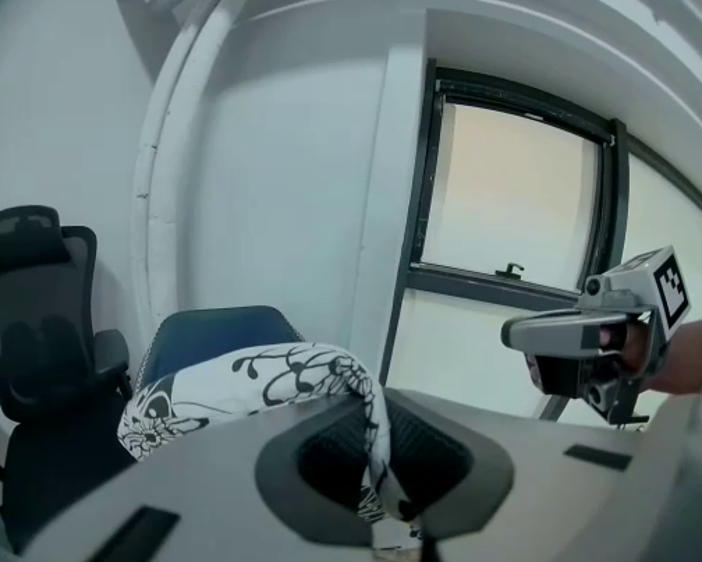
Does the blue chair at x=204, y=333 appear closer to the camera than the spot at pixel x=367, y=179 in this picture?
Yep.
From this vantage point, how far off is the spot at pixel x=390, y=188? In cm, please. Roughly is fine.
Around 49cm.
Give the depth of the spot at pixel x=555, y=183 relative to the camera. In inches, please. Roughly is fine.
Around 24in.
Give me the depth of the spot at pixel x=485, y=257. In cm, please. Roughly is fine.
Around 77cm.
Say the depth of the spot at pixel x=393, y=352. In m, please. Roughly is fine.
Around 0.93m.
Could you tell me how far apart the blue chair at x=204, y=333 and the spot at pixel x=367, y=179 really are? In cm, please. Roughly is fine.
Around 54cm.
